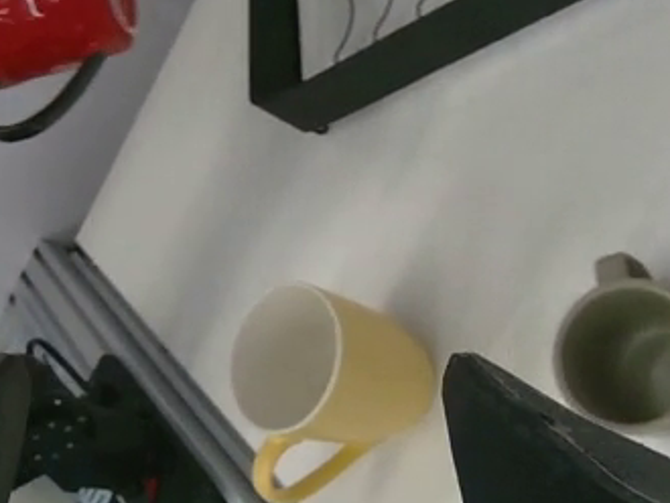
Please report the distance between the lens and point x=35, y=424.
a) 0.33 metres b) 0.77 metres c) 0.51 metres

c) 0.51 metres

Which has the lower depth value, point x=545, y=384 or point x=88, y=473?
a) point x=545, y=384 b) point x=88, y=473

a) point x=545, y=384

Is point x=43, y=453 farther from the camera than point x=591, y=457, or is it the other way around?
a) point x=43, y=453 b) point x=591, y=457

a) point x=43, y=453

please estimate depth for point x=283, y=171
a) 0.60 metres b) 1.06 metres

a) 0.60 metres

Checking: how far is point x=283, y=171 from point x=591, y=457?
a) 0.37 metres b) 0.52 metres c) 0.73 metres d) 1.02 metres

b) 0.52 metres

